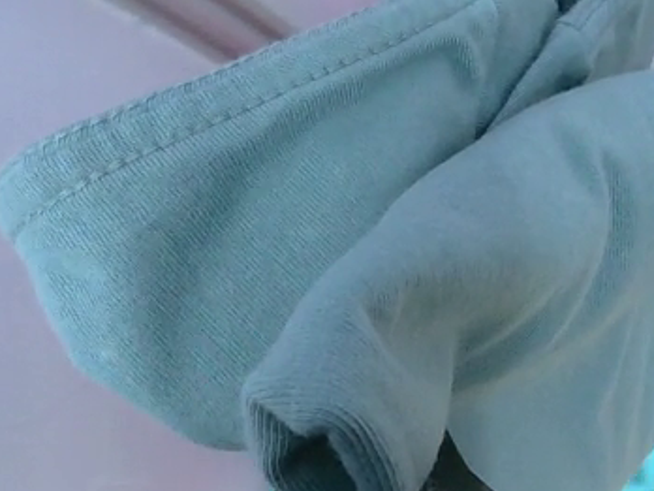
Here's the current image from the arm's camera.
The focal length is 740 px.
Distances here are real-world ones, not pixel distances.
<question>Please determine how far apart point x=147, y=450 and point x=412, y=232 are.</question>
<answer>0.271 meters</answer>
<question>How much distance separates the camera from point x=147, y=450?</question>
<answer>Maybe 0.342 meters.</answer>
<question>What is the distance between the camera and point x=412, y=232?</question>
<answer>It's about 0.107 meters away.</answer>
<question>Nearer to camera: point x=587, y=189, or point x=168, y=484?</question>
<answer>Point x=587, y=189 is nearer.</answer>
